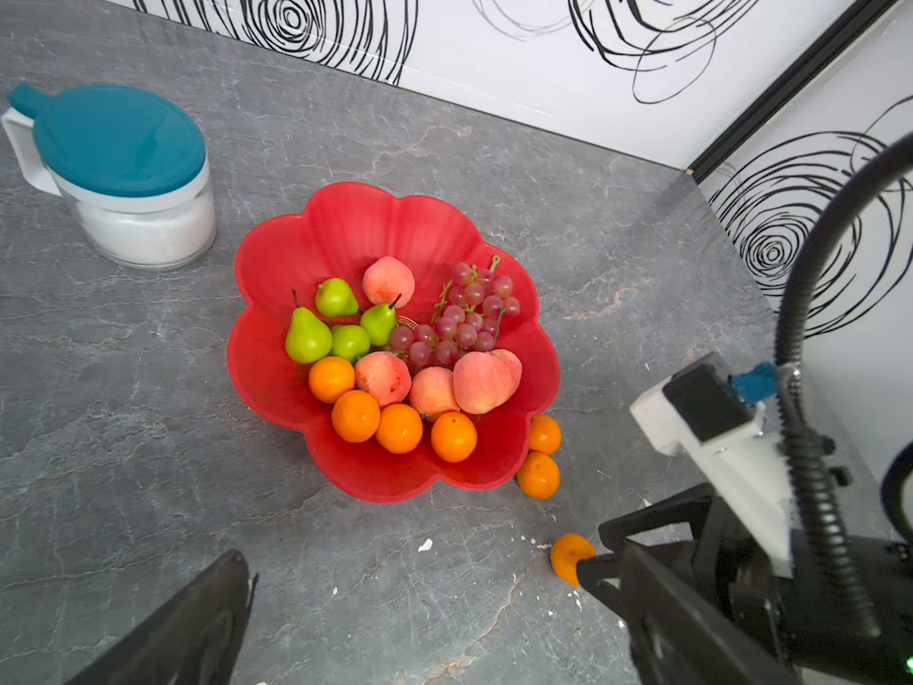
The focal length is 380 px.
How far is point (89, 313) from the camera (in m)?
0.259
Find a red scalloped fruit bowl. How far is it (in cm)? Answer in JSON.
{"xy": [354, 226], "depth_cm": 33.5}
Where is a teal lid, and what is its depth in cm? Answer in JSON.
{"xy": [114, 136], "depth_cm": 23.1}
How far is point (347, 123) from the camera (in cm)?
44.1
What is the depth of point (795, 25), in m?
0.575
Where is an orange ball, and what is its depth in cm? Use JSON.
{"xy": [540, 474], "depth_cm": 29.4}
